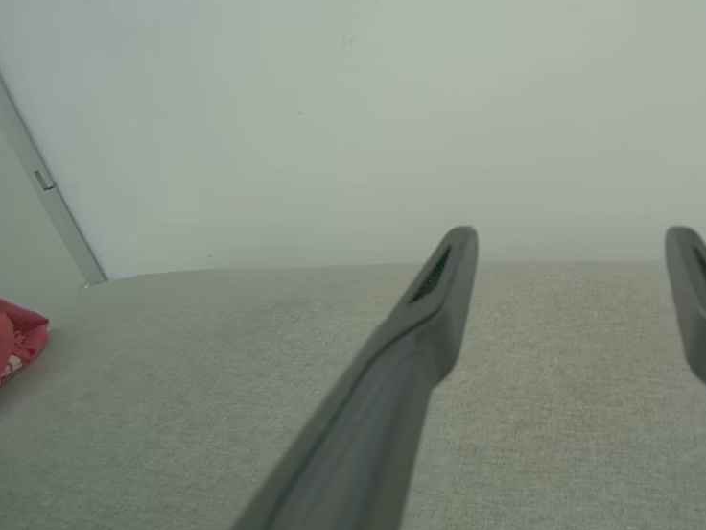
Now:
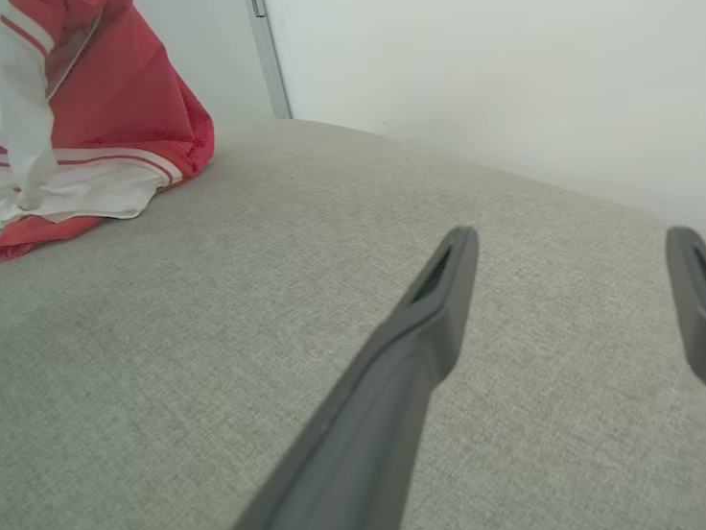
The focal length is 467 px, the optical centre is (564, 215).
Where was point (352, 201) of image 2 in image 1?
[196, 331]
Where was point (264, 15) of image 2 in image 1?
[52, 186]
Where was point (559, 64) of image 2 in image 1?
[360, 165]
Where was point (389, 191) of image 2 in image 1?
[229, 313]
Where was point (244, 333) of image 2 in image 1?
[132, 454]
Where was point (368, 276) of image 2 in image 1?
[226, 380]
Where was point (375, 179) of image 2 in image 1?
[213, 307]
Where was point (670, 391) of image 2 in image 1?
[464, 373]
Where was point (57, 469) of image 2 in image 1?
out of view
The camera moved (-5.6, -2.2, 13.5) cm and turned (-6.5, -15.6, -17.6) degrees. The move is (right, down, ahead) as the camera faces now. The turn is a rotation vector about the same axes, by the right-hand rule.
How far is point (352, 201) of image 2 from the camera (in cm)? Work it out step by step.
In image 1: (196, 331)
Lens distortion: too large to triangulate
Estimated depth ≈ 38.1 cm
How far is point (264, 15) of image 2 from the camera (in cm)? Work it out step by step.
In image 1: (52, 186)
Lens distortion: too large to triangulate
Estimated depth ≈ 83.1 cm
